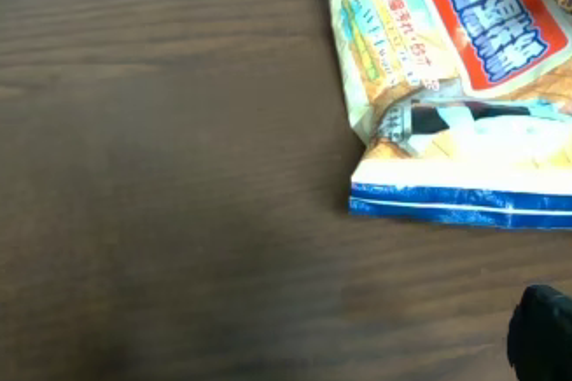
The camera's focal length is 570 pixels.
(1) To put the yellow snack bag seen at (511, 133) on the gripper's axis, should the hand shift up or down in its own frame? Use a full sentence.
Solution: In gripper coordinates, the vertical direction toward the yellow snack bag seen at (511, 133) is down.
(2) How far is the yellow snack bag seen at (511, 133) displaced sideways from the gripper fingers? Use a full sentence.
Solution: Laterally, the yellow snack bag seen at (511, 133) lies away from the gripper tips by 10.3cm right.
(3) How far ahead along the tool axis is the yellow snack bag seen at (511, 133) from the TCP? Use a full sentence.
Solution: Along the gripper's pointing direction, the yellow snack bag seen at (511, 133) lies ahead of the fingertips by 11.4cm.
